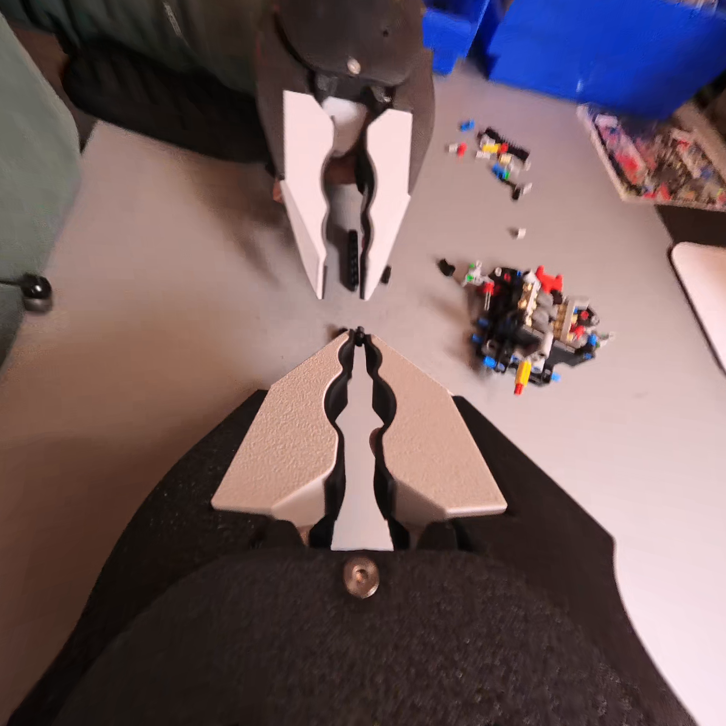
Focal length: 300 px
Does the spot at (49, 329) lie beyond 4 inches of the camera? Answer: yes
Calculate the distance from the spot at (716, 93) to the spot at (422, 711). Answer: Best guess: 2625 millimeters.
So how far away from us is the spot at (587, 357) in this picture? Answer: Approximately 190 millimeters.
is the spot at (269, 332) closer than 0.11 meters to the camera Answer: no
